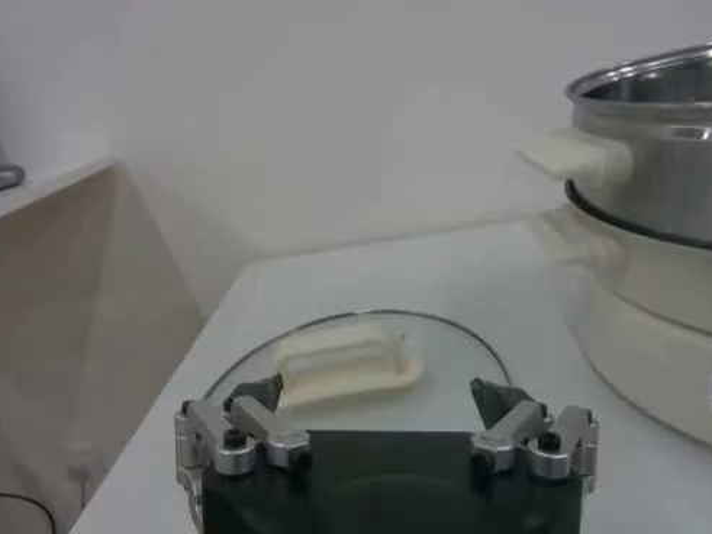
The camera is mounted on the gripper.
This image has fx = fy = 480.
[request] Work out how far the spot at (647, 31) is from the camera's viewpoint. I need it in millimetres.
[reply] 583 mm.
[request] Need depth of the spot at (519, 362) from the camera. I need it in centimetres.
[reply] 41.7 cm.
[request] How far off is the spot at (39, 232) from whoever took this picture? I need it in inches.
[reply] 30.7 in.
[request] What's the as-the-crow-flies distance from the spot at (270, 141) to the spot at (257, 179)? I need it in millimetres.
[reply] 60 mm.
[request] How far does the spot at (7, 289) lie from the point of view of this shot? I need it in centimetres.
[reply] 83.1 cm.
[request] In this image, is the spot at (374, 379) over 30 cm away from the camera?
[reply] Yes.
